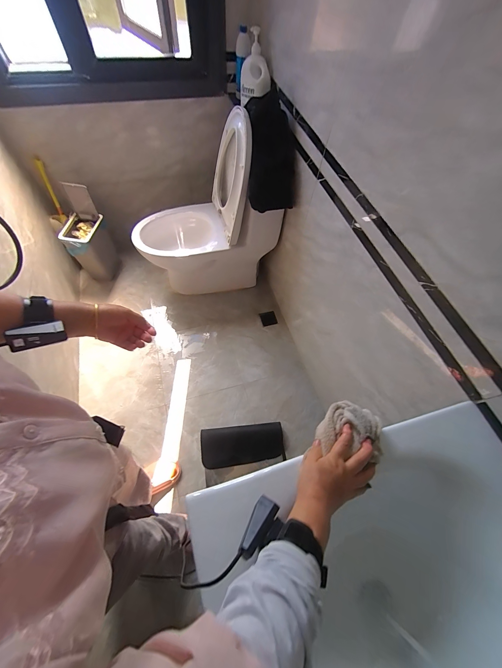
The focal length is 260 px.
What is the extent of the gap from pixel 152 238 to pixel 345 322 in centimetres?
114.3

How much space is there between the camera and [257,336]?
1445 millimetres

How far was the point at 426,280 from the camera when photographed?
56.6 cm

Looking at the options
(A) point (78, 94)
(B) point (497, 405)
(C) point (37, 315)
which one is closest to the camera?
(C) point (37, 315)

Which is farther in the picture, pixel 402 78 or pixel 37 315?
pixel 402 78

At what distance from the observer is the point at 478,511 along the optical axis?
1.479 feet

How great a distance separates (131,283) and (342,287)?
1242 millimetres

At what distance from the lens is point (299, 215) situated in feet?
3.440

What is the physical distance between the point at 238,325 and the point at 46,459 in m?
1.271

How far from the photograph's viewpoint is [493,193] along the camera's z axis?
409 millimetres

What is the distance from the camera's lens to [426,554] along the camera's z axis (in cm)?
45.2

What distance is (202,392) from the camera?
4.204 ft

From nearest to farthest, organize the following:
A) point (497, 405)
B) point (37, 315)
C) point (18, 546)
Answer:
point (18, 546) → point (37, 315) → point (497, 405)

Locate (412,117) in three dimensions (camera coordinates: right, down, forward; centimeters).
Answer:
(32.1, -42.9, 50.8)

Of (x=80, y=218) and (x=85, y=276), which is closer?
(x=80, y=218)

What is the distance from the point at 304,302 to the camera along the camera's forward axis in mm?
1212

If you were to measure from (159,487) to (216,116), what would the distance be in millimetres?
1682

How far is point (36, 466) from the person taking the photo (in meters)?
0.197

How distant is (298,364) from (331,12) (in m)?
1.226

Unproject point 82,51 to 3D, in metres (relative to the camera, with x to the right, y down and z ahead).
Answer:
(-0.643, -1.080, 0.979)

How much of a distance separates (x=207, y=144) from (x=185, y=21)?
0.395 meters

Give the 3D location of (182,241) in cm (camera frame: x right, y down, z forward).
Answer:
(-38.7, -51.9, 143.9)

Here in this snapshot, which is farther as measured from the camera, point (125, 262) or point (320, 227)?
point (125, 262)
